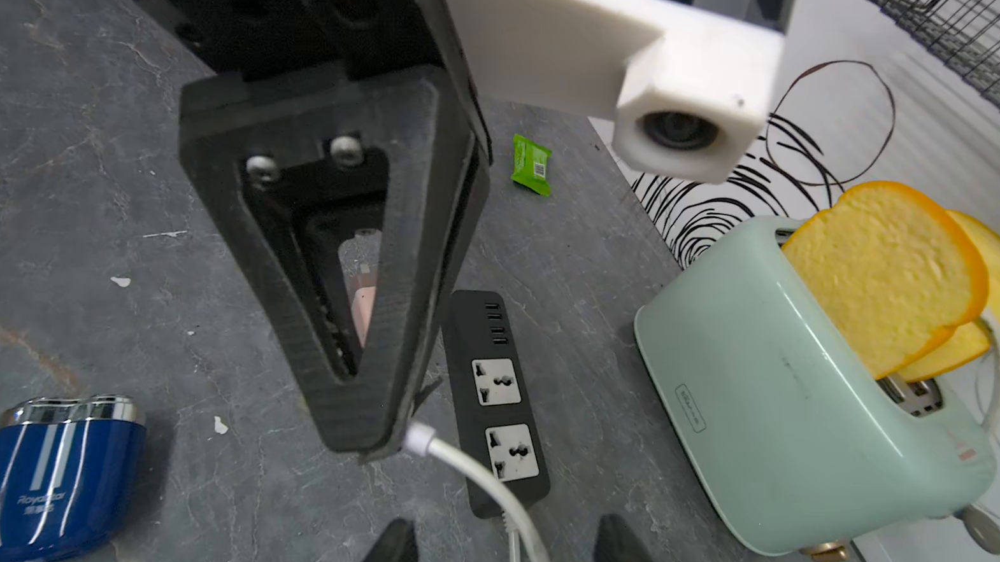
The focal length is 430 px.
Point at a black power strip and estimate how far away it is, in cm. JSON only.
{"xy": [500, 438], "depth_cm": 29.7}
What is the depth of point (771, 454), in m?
0.315
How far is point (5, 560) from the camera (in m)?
0.182
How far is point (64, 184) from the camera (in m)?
0.301
